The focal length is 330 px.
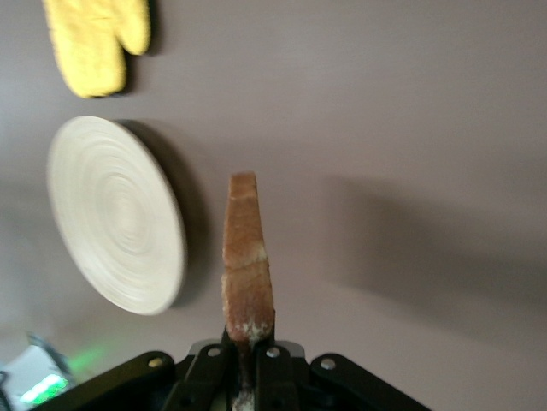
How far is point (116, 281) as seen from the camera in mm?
528

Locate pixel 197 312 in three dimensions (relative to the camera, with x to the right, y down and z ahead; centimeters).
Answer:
(-11.7, 15.8, 49.5)

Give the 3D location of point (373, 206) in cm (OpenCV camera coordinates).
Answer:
(9.2, 0.0, 31.1)

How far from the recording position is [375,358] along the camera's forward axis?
0.36 metres

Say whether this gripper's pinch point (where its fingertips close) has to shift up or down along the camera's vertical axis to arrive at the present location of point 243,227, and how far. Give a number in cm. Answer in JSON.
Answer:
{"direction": "up", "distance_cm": 5.0}

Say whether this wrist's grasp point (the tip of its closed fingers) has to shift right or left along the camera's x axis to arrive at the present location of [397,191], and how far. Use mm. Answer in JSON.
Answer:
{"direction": "right", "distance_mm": 120}

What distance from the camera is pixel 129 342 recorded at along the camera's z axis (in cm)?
63.5

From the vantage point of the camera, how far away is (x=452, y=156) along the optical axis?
26.5 centimetres

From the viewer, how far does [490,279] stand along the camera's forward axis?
0.28 metres

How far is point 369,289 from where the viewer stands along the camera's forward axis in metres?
0.34

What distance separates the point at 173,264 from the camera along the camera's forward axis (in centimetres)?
43.4

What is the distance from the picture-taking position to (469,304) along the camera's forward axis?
11.43 inches

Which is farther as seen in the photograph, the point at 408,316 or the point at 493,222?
the point at 408,316

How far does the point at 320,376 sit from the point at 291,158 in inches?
10.17

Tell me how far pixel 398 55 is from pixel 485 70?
0.06 m

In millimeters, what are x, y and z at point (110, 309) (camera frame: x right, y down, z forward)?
(-321, 199, 638)

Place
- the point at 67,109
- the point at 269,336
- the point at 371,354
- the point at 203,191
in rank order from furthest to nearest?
1. the point at 67,109
2. the point at 203,191
3. the point at 371,354
4. the point at 269,336

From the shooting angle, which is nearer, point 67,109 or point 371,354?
point 371,354

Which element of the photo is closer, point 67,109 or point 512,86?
point 512,86

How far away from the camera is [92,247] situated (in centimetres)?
54.4

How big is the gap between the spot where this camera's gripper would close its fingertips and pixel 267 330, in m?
0.04

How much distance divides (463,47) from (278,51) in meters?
0.16

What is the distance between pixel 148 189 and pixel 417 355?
370 millimetres

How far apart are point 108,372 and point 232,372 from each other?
0.04 m

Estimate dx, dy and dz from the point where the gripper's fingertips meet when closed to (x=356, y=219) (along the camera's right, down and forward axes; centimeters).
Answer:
(9.0, -4.7, 16.0)

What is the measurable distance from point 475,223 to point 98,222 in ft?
1.71

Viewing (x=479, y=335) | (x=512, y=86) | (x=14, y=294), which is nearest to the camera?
(x=512, y=86)
